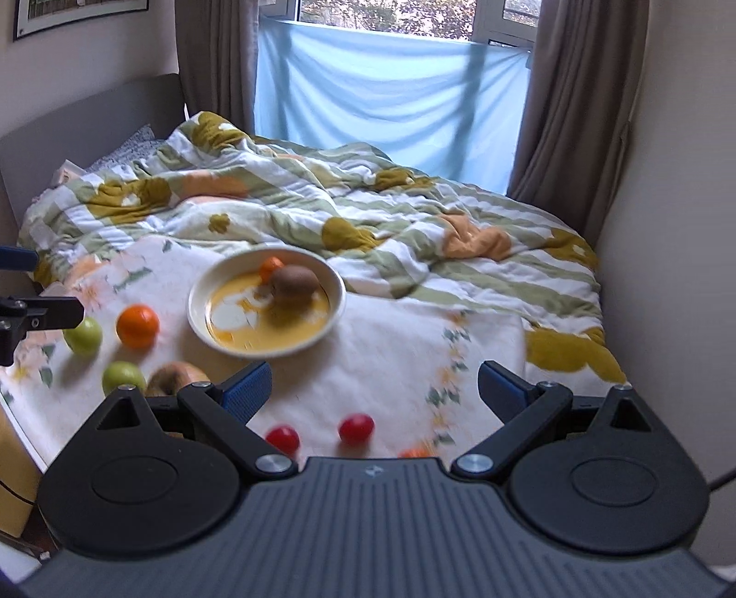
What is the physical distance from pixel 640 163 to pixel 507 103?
0.64 meters

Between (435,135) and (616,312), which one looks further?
(435,135)

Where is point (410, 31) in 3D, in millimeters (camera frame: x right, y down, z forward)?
(165, -1093, 1193)

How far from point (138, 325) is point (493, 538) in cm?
40.7

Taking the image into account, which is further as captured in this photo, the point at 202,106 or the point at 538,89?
the point at 202,106

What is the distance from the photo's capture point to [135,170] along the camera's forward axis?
39.20 inches

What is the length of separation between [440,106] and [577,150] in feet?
2.01

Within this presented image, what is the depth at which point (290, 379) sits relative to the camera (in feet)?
1.13

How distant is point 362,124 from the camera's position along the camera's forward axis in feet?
4.88

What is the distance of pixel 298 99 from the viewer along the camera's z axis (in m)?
1.50

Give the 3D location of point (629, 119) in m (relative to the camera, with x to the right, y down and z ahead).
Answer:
(0.943, -0.598, 0.887)

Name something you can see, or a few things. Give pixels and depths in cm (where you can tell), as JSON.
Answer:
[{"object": "small orange", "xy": [416, 453]}, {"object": "flowered white blanket", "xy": [391, 350], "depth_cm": 39.1}]

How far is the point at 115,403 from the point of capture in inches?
2.71

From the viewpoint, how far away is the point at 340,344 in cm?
39.1

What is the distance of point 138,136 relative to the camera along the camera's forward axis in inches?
47.44

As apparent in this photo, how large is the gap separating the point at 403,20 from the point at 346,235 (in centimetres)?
110.0

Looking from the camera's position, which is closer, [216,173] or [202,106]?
[216,173]

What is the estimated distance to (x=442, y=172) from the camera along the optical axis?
150.1cm
